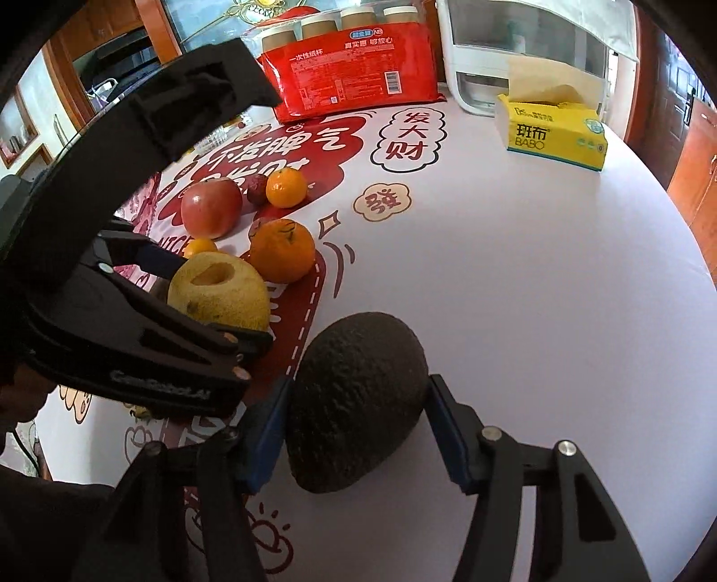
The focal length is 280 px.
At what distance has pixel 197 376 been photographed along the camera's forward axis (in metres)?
0.080

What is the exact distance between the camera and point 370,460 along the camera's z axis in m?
0.090

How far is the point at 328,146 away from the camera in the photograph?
31.1cm

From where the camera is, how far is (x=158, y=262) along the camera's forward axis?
0.460ft

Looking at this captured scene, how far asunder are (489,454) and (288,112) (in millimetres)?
518

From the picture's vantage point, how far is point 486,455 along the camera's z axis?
66 mm

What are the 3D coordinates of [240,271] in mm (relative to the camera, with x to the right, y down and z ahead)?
(-70, -22, 150)

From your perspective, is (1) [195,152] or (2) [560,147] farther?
(1) [195,152]

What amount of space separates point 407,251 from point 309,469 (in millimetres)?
152

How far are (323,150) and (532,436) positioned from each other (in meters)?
0.359

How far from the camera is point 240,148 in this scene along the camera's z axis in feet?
1.296

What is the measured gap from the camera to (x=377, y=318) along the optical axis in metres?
0.104

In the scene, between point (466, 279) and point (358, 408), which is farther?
point (466, 279)

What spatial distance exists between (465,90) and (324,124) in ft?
0.744

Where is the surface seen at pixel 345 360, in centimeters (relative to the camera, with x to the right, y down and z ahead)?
(-0.5, 1.8, 9.3)

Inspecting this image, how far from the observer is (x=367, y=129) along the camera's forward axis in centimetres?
32.1

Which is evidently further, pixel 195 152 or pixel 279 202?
pixel 195 152
